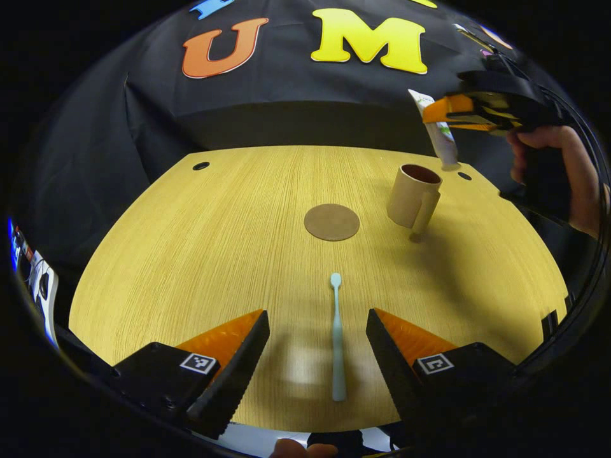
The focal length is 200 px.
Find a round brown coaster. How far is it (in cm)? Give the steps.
Position in the image: (331, 222)
Opposite edges: (303, 222), (359, 222)
Size in the image = 359 - 303 = 56 px
Actual size ~ 9.1 cm
Depth = focal length * actual size / size in the image = 200 * 9.1 / 56 = 32.5 cm
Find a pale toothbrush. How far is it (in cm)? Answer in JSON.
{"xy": [337, 337], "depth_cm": 19.2}
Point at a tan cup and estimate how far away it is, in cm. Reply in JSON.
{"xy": [414, 195], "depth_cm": 28.0}
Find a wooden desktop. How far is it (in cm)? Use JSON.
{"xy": [203, 254], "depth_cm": 26.7}
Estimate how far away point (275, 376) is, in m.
0.16
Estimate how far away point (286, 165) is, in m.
0.48
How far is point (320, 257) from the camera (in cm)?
27.5
